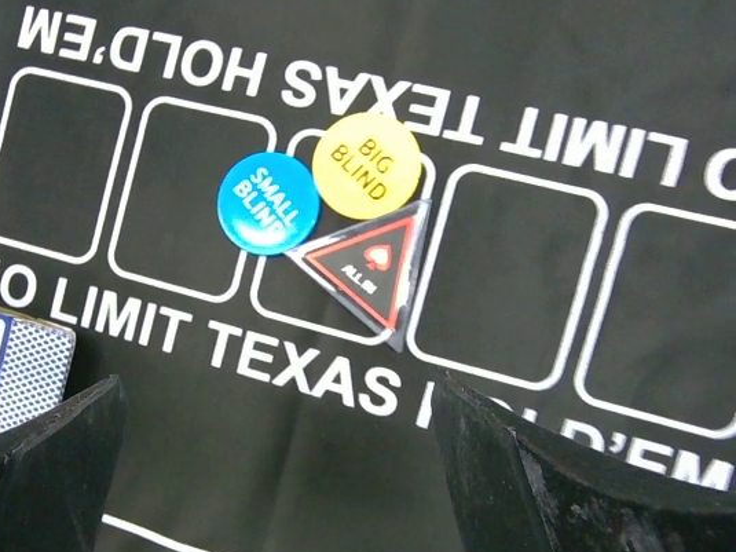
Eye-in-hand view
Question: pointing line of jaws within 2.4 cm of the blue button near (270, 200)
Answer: nope

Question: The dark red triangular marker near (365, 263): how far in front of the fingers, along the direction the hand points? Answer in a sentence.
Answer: In the pointing direction, the distance still to close between the jaws and the dark red triangular marker near (365, 263) is 10.2 cm.

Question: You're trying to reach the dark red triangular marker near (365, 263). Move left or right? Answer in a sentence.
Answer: To grasp the dark red triangular marker near (365, 263), the jaws have to slide right.

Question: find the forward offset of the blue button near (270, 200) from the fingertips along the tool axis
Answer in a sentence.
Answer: To be level with the blue button near (270, 200), the gripper must still advance 13.2 cm.

